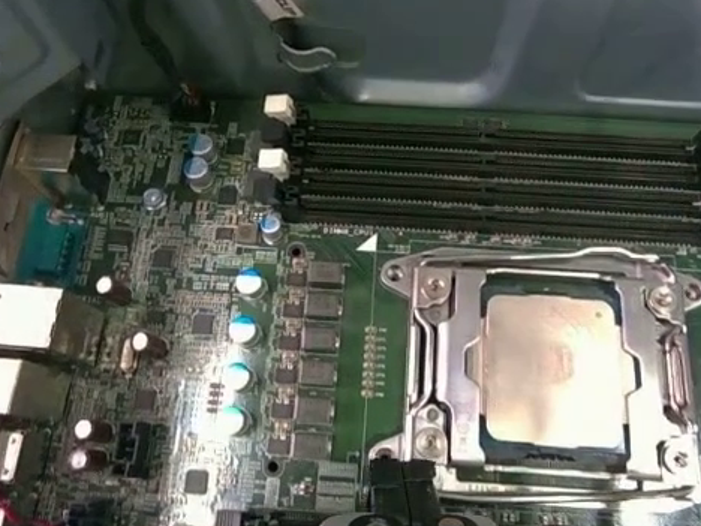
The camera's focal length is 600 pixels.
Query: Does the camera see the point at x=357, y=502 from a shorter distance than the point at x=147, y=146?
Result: Yes.
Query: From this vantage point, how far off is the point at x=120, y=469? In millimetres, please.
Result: That's 165 millimetres.
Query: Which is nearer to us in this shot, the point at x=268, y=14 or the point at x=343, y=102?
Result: I'd say the point at x=268, y=14.
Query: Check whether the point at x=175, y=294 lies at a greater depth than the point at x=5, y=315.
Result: Yes.
